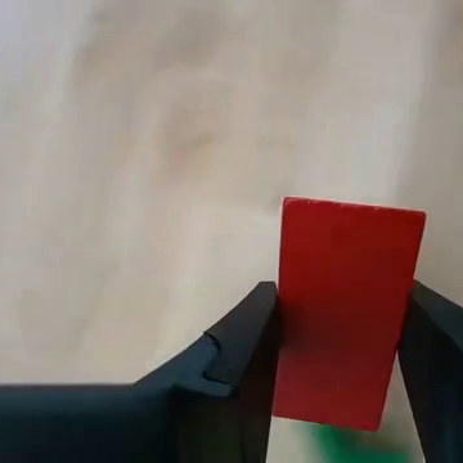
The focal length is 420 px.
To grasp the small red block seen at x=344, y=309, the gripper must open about 2.7 cm.
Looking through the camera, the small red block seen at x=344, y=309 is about 9.2 cm away.
